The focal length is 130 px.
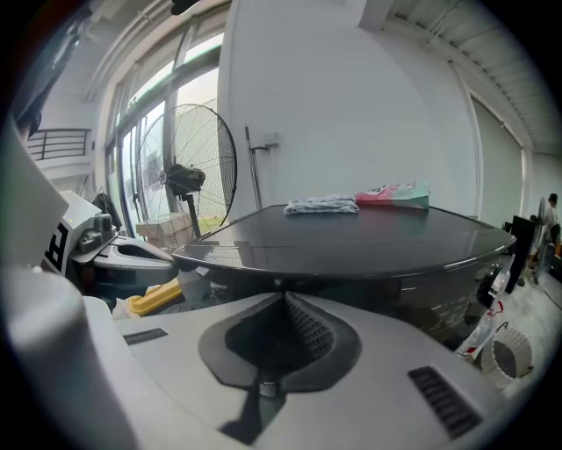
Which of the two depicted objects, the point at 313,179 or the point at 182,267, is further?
the point at 313,179

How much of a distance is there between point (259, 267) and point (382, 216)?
245 mm

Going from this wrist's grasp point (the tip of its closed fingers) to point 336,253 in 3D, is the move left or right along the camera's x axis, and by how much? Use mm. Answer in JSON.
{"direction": "right", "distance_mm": 59}

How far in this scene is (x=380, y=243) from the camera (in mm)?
132

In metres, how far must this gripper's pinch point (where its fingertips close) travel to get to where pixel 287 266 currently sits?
0.022

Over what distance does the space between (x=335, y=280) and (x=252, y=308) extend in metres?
0.069

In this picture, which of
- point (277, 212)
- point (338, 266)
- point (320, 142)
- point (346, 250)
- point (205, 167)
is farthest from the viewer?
point (205, 167)

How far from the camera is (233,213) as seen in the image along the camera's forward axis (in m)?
0.908

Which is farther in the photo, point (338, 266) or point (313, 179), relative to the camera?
point (313, 179)

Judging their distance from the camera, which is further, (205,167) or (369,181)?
(205,167)

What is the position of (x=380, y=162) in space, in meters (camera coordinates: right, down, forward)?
(0.635, -0.427, 0.716)

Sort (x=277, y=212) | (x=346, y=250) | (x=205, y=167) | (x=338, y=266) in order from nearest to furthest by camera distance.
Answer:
(x=338, y=266), (x=346, y=250), (x=277, y=212), (x=205, y=167)

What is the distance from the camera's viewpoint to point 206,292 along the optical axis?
0.463 ft

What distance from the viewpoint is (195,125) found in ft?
3.329

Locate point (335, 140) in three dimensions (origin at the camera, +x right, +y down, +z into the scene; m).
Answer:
(0.315, -0.544, 0.721)

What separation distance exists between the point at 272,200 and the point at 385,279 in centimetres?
82.0

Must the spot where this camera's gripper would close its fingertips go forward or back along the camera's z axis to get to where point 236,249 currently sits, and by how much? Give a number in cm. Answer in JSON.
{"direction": "forward", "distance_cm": 4.7}

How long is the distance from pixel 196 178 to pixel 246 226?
2.157 feet

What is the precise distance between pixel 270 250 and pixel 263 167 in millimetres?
801

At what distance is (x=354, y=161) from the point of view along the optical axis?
739mm

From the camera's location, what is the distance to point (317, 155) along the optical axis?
0.759 metres

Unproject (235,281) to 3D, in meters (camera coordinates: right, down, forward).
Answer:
(-0.050, 0.056, 0.124)

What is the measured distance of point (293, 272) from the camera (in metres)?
0.110

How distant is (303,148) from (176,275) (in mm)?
870

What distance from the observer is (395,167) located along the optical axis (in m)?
0.709

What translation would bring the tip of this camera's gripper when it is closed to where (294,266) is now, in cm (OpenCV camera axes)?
(1.6, -1.6, 1.1)

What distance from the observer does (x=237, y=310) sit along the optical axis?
0.069m
